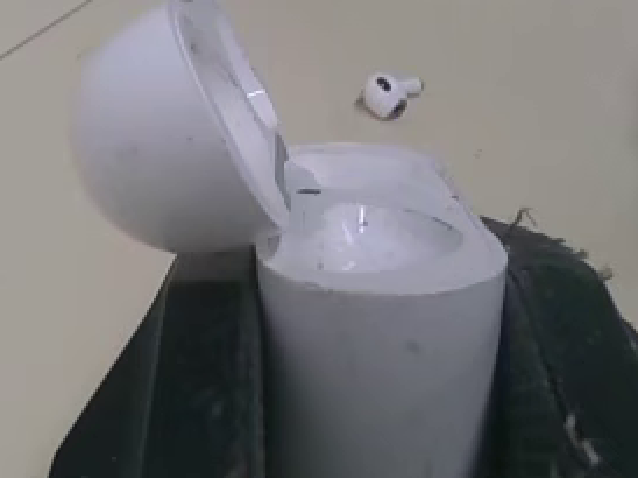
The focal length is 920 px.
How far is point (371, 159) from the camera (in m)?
0.087
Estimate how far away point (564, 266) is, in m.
0.076
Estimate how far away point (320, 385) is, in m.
0.071
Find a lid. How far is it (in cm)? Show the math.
Location: (157, 120)
Opposite edges: (117, 34), (235, 248)
Size in the image = sqrt((235 - 117)^2 + (248 - 34)^2) = 244 px
True size ≈ 2.0 cm
Distance from the camera = focal length * true size / size in the image = 920 * 2.0 / 244 = 7.5 cm
